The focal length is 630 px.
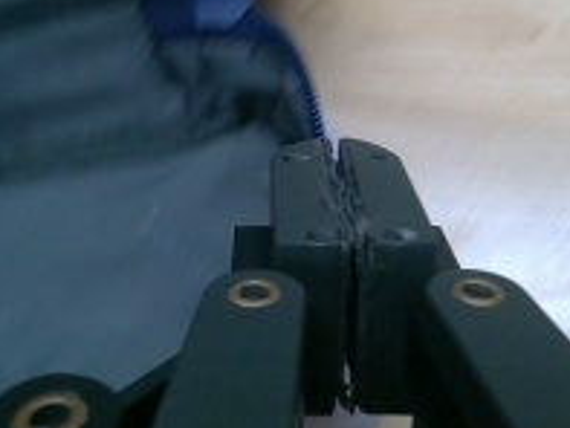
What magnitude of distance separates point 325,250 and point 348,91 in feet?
0.32

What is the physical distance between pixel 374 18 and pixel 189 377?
5.40 inches

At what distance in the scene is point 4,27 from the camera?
0.17m

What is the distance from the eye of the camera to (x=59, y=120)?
0.569 feet

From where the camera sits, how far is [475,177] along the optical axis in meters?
0.15

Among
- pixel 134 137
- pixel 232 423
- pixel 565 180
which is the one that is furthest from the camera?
pixel 134 137

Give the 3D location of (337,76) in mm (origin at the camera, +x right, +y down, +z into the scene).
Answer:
(14, -38, 170)

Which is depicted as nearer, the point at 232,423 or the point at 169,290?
the point at 232,423

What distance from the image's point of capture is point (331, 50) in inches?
6.81

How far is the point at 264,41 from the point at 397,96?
0.125 feet

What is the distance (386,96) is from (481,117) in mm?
25

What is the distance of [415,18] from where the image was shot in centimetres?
17.1

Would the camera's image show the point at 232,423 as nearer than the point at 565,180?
Yes

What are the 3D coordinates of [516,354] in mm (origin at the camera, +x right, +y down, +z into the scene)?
(23, 14, 63)

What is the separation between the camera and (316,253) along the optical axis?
0.08m

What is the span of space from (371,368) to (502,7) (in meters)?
0.12

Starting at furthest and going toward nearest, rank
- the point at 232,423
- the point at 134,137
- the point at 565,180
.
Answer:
the point at 134,137, the point at 565,180, the point at 232,423

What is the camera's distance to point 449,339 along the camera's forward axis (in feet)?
0.22

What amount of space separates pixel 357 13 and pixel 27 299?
117mm

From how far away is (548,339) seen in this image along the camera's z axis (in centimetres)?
6.5

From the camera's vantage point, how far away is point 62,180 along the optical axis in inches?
6.77

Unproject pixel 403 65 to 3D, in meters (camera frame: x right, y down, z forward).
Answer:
(0.032, -0.040, 0.168)
